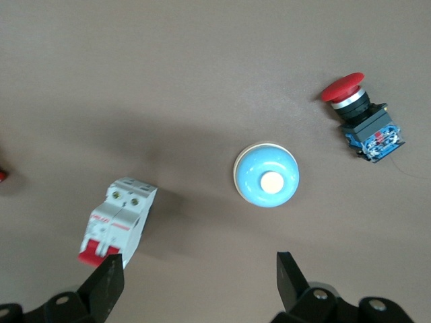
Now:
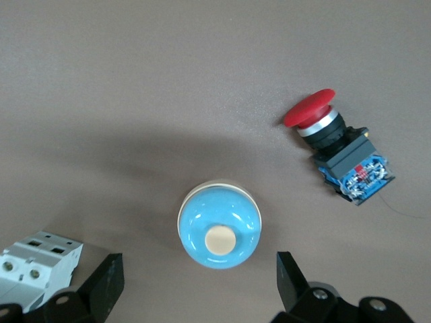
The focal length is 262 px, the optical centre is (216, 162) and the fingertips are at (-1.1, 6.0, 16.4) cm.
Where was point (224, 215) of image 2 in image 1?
[274, 165]
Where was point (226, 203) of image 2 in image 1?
[275, 157]
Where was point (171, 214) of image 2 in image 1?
[227, 169]
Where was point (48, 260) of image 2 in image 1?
[141, 193]
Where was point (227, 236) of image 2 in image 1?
[277, 179]
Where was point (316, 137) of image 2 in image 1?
[347, 109]
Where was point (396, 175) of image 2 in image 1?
[406, 140]
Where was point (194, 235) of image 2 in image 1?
[251, 180]
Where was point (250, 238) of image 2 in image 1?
[292, 183]
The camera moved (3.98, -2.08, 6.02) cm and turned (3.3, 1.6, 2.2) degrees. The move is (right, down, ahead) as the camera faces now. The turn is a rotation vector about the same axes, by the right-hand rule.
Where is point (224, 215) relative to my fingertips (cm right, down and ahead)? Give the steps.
Match in image 1: (274, 165)
Lens distortion: small
With the camera's turn undone = (274, 165) rotated by (-3.3, -1.6, -2.2) degrees = (267, 178)
Parallax in x = 267 − 224 = 43 px
Pixels from centre = 267 − 216 = 51 px
Depth = (focal length × move right − pixels from centre × move ahead) / parallax = (262 × 3.98 − 51 × 6.02) / 43 = (1042.76 − 307.02) / 43 = 735.74 / 43 = 17.1 cm
Right of the camera = (x − centre x) × depth / focal length = (224 − 216) × 17.1 / 262 = 0.5 cm
Down from the camera = (y − centre y) × depth / focal length = (215 − 162) × 17.1 / 262 = 3.5 cm
Offset = (right, down, depth) − fingertips = (0.5, 3.5, 17.1) − (-1.1, 6.0, 16.4) = (1.6, -2.5, 0.7) cm
Is that point where the fingertips would close? no
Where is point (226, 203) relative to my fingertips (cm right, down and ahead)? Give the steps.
Match in image 1: (275, 157)
Lens distortion: small
With the camera's turn undone = (275, 157) rotated by (-3.3, -1.6, -2.2) degrees = (267, 170)
Parallax in x = 267 − 226 = 41 px
Pixels from centre = 267 − 216 = 51 px
Depth = (focal length × move right − pixels from centre × move ahead) / parallax = (262 × 3.98 − 51 × 6.02) / 41 = (1042.76 − 307.02) / 41 = 735.74 / 41 = 17.9 cm
Right of the camera = (x − centre x) × depth / focal length = (226 − 216) × 17.9 / 262 = 0.7 cm
Down from the camera = (y − centre y) × depth / focal length = (203 − 162) × 17.9 / 262 = 2.8 cm
Offset = (right, down, depth) − fingertips = (0.7, 2.8, 17.9) − (-1.1, 6.0, 16.4) = (1.8, -3.2, 1.5) cm
Is that point where the fingertips would close? no
